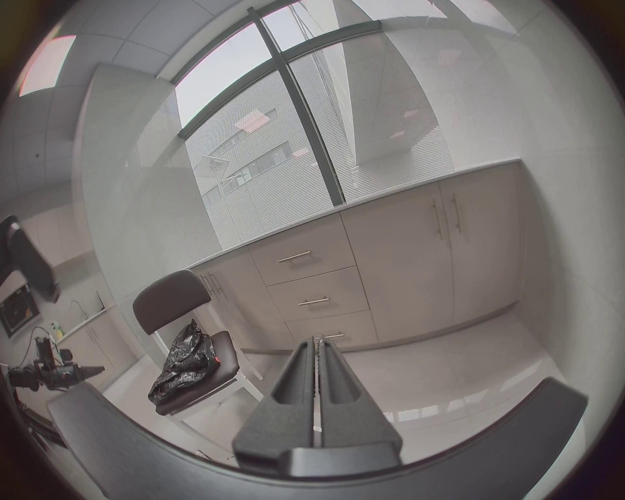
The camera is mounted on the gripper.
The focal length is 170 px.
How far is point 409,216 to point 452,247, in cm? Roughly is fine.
21 cm
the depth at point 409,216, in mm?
540 mm
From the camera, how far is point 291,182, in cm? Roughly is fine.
109 cm
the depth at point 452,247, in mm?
525 mm
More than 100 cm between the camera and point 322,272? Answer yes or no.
No
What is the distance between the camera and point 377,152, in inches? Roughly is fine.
36 in
